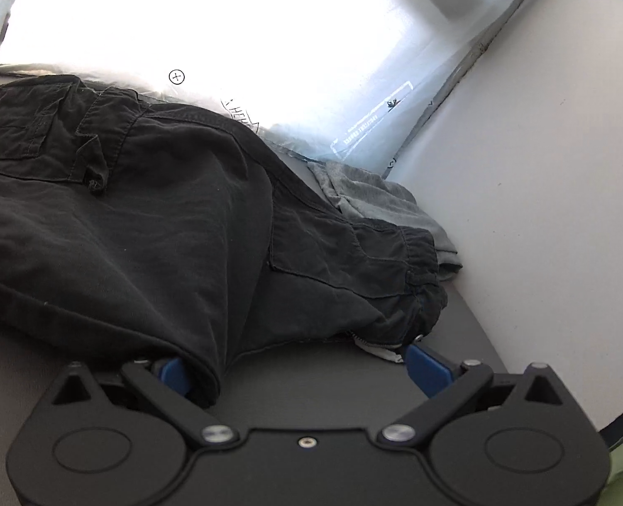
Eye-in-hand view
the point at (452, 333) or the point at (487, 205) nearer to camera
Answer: The point at (452, 333)
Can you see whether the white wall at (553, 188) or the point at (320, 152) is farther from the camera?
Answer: The point at (320, 152)
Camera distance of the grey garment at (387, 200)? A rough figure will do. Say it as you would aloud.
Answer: Fifty-three centimetres
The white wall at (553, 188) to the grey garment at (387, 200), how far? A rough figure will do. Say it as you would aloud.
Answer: Thirty-one centimetres
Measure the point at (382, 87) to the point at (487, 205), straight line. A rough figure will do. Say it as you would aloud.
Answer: Twenty-nine centimetres
